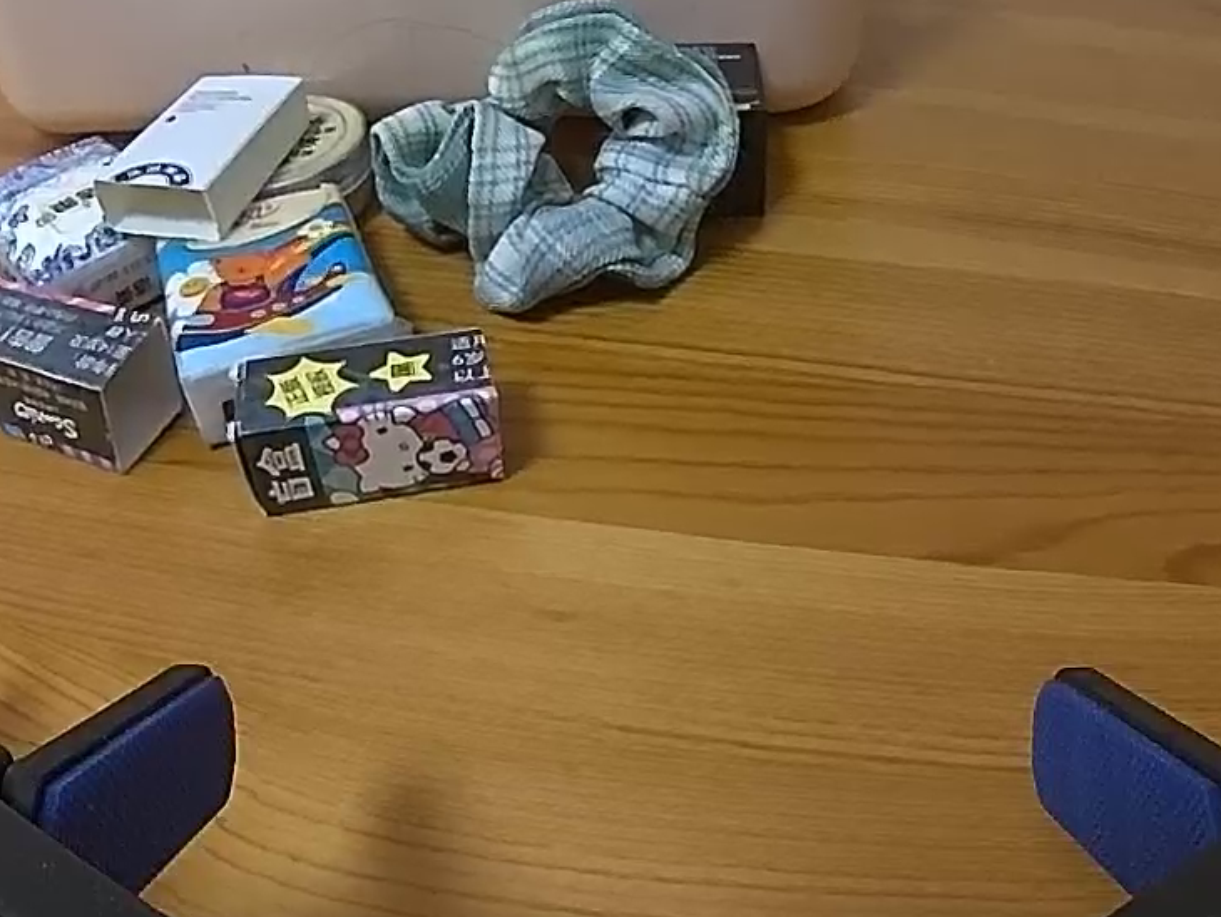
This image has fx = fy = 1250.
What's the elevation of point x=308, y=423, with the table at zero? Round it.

It's 2 cm up.

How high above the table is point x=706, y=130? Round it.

It's 3 cm up.

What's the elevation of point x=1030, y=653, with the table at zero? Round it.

It's 0 cm up.

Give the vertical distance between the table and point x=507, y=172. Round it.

Its height is 3 cm.

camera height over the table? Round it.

It's 17 cm up.

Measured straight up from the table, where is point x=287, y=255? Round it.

Its height is 2 cm.

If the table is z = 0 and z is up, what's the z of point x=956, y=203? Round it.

It's 0 cm up.

